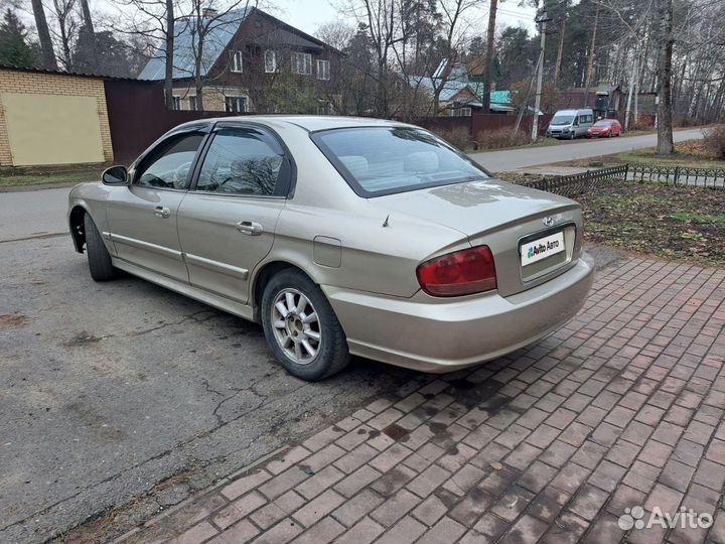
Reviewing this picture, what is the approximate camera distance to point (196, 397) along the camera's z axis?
3254 millimetres

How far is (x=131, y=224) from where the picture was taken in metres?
4.69

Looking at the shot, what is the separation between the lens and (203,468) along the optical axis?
259 cm

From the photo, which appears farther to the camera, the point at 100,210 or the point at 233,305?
the point at 100,210

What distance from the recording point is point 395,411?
3.10 meters

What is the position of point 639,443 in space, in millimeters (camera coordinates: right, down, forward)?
(1429, 885, 2771)

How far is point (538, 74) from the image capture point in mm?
32844

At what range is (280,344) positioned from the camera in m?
3.54

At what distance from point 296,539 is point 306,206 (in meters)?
1.83

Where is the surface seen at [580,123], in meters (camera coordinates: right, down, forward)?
(16.49, -11.24, 40.69)

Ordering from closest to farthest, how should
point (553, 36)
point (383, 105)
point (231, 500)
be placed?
1. point (231, 500)
2. point (383, 105)
3. point (553, 36)

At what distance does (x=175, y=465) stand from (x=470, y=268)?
5.74 feet

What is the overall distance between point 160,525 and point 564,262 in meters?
2.65

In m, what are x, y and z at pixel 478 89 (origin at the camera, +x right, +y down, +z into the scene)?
(9.46, -14.87, 43.75)

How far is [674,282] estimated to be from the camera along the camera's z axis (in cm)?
545

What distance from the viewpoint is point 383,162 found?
11.6 feet

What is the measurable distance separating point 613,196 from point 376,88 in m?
17.6

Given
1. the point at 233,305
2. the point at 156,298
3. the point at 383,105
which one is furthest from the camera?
the point at 383,105

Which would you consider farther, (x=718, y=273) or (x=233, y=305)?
(x=718, y=273)

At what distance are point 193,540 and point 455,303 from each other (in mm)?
1582

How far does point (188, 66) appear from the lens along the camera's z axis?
3716 cm

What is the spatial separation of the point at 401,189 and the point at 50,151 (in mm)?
17587
